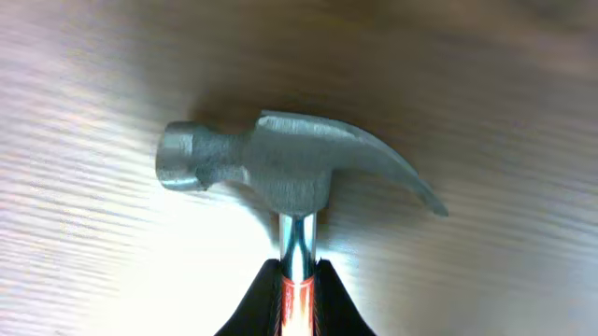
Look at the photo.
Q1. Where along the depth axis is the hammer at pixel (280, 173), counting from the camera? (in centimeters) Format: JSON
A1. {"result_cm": 7.9}

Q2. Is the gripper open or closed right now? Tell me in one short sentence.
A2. The gripper is closed around the hammer's handle.

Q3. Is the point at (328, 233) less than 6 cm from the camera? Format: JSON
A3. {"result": false}

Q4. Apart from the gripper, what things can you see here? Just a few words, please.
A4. a hammer, a wooden surface

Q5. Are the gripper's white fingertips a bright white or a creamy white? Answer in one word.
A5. Black

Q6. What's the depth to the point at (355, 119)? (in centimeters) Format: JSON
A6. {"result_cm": 7.8}

